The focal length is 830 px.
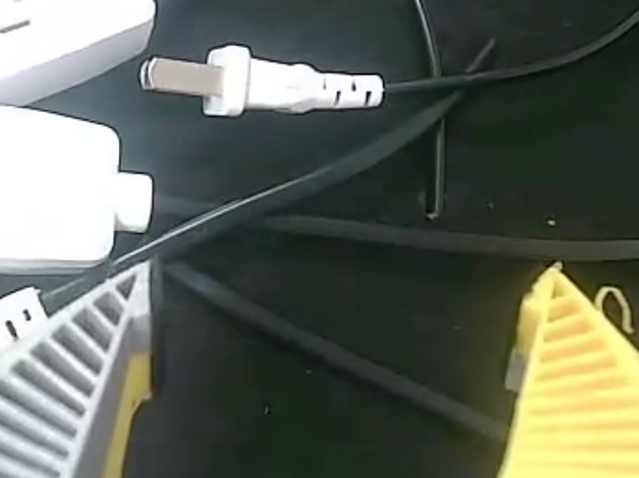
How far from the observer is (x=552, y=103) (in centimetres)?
21.1

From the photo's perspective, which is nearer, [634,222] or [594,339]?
[594,339]

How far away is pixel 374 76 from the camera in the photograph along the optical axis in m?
0.185

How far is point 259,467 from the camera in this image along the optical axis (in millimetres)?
170

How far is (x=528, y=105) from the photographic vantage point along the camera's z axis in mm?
210

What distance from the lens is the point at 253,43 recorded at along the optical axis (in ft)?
0.633

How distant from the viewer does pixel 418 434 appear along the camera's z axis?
0.591 feet

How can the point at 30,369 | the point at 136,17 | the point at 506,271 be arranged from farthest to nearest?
the point at 506,271
the point at 136,17
the point at 30,369

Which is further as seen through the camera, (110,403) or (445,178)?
(445,178)

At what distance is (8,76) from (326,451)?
98mm

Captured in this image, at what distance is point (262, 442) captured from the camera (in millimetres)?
171

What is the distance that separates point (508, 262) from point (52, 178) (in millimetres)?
104

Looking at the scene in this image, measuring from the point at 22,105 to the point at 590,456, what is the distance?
12.6 cm

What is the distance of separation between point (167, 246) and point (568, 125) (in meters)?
0.107

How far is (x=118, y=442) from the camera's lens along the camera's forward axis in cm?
10.4

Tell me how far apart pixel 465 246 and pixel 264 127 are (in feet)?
0.169

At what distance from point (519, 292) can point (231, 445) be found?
74mm

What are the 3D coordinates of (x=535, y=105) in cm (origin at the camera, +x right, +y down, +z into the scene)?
(5.3, -3.3, 21.0)

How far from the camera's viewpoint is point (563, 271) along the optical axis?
19.9 centimetres

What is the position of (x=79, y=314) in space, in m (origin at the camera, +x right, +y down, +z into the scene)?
(-0.032, 0.010, 0.110)

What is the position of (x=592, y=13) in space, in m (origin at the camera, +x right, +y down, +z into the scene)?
(0.071, -0.059, 0.222)

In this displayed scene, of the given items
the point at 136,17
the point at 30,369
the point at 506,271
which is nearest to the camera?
the point at 30,369
